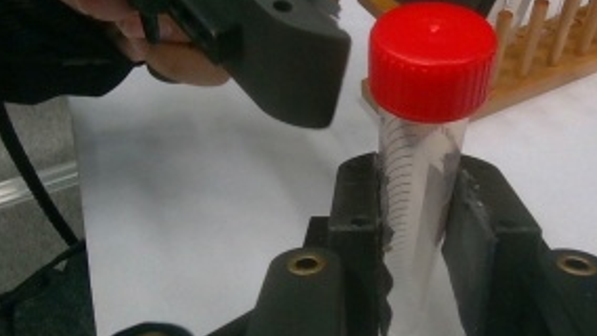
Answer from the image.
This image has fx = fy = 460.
For a two-finger grasp, how wide is the red cap at <432, 61>?
1.6 cm
